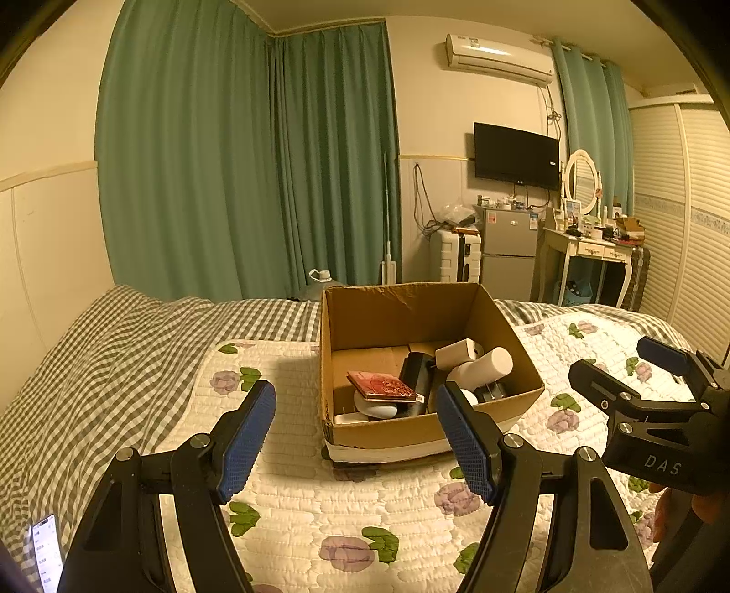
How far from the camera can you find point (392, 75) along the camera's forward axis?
5.011ft

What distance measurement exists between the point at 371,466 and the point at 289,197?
210.4cm

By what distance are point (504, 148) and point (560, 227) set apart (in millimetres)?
688

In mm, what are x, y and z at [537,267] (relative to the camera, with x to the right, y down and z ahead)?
(1430, -342, 1832)

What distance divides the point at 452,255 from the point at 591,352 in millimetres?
1361

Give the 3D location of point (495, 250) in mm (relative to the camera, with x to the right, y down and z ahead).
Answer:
(890, -385, 1577)

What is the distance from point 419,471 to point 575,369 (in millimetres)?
202

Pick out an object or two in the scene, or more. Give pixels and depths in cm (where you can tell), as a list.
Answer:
- quilt (292,492): 23.2 cm
- red patterned card (381,387): 30.2 cm
- checked sheet (91,365)
- phone (46,551)
- black case (418,373): 34.9 cm
- cardboard box (437,424)

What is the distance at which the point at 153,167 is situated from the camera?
79.4cm

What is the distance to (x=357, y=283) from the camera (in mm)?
2259

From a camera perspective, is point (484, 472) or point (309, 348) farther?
point (309, 348)

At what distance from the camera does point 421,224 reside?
6.483 ft

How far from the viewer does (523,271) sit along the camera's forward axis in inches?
63.14

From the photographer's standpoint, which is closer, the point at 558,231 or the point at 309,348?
the point at 309,348

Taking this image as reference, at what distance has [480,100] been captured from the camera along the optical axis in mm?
1478

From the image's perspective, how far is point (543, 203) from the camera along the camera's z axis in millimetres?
1685

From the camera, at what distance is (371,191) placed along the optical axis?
78.34 inches

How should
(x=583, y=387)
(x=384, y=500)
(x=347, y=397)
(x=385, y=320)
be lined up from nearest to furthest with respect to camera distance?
1. (x=583, y=387)
2. (x=384, y=500)
3. (x=347, y=397)
4. (x=385, y=320)
